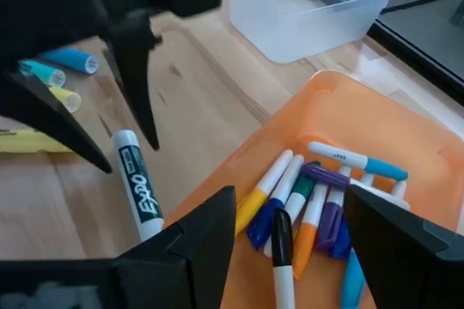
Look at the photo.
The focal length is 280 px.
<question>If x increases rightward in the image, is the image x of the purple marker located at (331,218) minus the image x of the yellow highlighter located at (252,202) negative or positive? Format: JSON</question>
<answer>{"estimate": "positive"}</answer>
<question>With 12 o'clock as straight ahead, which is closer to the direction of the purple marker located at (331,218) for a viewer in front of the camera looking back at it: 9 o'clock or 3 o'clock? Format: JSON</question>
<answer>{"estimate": "9 o'clock"}</answer>
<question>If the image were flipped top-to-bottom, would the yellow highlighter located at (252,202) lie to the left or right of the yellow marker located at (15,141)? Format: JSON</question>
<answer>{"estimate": "right"}</answer>
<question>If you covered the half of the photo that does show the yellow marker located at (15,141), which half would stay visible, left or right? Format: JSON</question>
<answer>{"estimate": "right"}</answer>
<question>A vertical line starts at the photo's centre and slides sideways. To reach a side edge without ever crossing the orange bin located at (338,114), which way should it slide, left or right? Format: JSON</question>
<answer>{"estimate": "left"}</answer>
